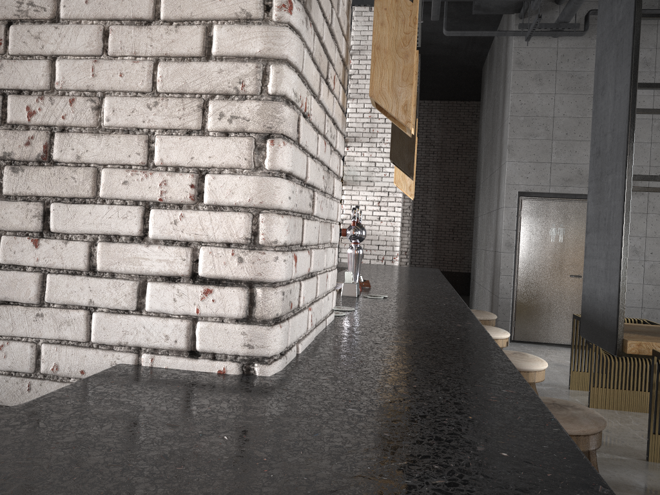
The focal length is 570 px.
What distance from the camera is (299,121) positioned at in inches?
45.4

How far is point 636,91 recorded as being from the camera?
387 centimetres

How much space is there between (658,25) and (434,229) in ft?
25.8

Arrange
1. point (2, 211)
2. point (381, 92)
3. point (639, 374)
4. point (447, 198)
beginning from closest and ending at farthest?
point (2, 211)
point (381, 92)
point (639, 374)
point (447, 198)

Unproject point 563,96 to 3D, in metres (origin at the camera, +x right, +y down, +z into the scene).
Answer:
(3.16, -1.88, 7.72)

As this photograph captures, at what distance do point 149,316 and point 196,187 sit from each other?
26 cm

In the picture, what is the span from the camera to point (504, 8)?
7.62 meters

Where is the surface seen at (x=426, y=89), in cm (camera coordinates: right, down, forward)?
(233, -353, 1383)

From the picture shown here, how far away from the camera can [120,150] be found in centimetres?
108

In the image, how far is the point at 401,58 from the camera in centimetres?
165

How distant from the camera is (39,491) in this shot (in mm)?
553

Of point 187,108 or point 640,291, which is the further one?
point 640,291

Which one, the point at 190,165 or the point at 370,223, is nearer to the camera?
the point at 190,165

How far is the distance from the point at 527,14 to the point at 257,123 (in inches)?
309

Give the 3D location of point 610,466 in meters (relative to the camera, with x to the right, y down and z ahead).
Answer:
(1.76, 1.44, 3.57)

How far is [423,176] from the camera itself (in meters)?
14.8

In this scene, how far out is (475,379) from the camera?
43.6 inches

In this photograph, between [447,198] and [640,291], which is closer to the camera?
[640,291]

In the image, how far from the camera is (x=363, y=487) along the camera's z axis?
60 centimetres

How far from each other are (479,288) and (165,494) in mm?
10013

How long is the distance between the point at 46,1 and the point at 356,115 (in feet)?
23.5

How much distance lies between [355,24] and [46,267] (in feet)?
25.3

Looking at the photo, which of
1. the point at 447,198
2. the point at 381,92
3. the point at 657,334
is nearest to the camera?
the point at 381,92
